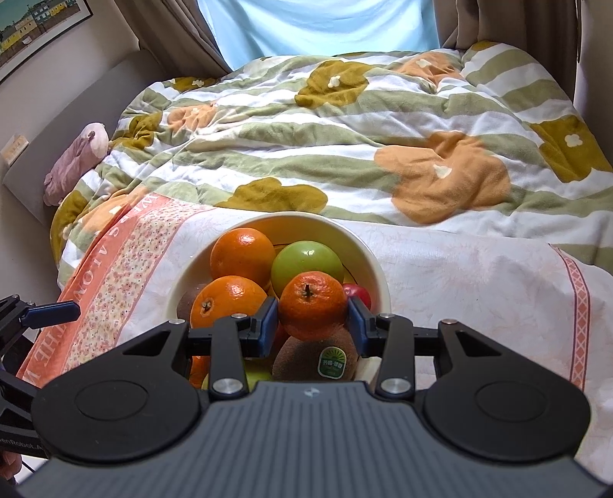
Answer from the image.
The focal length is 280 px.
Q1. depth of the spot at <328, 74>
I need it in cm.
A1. About 81.1cm.

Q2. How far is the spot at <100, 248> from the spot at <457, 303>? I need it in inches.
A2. About 19.9in.

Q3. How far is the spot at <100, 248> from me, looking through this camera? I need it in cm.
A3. About 38.7cm.

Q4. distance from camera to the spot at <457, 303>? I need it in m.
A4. About 0.203m.

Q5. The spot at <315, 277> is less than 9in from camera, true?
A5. Yes.

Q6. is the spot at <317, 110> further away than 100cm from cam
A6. No.

